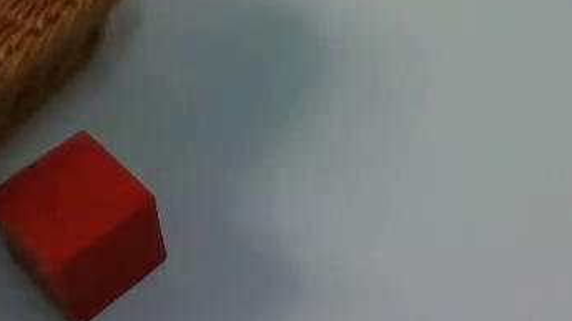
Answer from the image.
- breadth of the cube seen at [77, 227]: 6 centimeters.
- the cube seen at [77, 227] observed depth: 41 centimeters.
